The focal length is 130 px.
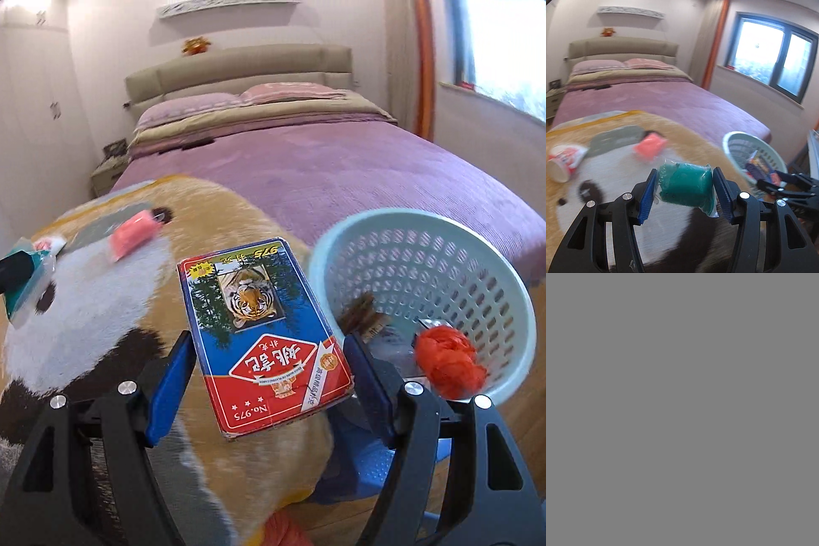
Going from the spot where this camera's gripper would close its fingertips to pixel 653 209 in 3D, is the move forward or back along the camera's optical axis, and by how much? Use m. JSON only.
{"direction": "forward", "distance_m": 0.035}

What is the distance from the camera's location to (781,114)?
1.427 m

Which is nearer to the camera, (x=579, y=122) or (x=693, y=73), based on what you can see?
(x=579, y=122)

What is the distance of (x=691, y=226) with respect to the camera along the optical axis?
0.153 metres

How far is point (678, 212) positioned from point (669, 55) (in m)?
2.480

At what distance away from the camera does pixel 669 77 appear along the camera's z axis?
1626mm

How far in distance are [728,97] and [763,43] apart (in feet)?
4.058

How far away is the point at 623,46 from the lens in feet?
4.792

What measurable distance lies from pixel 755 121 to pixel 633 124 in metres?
1.239

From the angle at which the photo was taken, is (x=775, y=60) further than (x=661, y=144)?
Yes

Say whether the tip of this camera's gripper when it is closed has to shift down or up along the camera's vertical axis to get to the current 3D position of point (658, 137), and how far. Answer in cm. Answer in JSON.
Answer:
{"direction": "up", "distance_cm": 3.7}

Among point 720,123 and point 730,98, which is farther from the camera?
point 730,98

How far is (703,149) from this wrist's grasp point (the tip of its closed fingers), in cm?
16.6

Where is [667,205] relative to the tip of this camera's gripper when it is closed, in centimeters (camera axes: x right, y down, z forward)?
(-2.8, 6.5, 4.5)

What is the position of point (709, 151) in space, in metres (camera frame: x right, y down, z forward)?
(0.062, 0.034, 0.290)

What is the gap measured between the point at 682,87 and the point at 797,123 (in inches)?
65.18

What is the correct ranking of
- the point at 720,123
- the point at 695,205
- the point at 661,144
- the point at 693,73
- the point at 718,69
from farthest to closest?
the point at 693,73 → the point at 718,69 → the point at 720,123 → the point at 661,144 → the point at 695,205

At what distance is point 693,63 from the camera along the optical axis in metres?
2.450

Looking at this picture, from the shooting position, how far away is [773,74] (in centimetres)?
145.6

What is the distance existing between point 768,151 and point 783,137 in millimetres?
1524

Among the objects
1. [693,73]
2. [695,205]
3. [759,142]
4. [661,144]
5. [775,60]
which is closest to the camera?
[695,205]

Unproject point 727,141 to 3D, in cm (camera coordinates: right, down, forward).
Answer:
(14.2, 1.4, 38.8)

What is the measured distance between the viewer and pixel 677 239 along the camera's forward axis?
134 mm

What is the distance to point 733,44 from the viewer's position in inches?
71.46

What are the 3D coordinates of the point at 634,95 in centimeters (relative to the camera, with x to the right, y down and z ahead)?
(-41.6, -35.7, 102.2)

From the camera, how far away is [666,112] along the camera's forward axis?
0.856 m

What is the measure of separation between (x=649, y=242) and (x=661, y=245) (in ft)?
0.055
